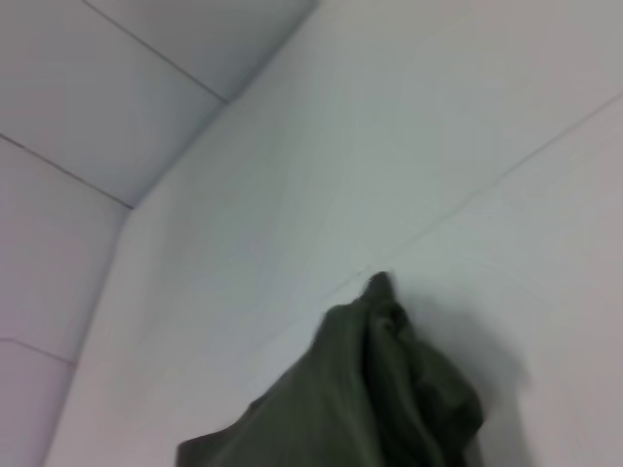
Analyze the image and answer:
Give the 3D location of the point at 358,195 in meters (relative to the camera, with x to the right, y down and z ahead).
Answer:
(0.039, -0.038, 0.552)

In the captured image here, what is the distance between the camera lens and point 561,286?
326mm

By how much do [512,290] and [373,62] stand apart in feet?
1.30

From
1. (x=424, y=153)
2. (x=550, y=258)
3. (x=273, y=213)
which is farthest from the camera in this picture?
(x=273, y=213)

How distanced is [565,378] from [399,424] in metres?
0.09

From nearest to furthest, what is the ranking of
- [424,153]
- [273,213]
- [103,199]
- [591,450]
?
[591,450] < [424,153] < [273,213] < [103,199]

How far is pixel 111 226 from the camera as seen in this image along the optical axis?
1261 mm

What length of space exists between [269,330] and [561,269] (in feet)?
0.99

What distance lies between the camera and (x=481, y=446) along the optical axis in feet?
1.03

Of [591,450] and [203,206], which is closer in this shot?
[591,450]

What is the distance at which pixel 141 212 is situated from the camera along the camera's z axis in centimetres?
122.3

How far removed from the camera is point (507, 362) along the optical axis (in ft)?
1.07

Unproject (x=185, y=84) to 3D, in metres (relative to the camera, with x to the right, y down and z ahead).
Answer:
(-0.238, -0.274, 1.071)

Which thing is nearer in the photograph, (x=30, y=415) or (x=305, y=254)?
(x=305, y=254)

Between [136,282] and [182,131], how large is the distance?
322mm

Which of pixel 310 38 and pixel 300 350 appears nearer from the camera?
pixel 300 350

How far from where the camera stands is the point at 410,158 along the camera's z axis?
51.1 centimetres

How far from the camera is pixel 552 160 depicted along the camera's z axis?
0.38 meters

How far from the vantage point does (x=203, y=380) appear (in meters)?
0.62

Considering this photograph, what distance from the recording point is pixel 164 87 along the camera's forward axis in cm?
107.7

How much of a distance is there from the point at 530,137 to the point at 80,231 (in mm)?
1014

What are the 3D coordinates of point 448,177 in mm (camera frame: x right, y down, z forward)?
(101, -45, 454)
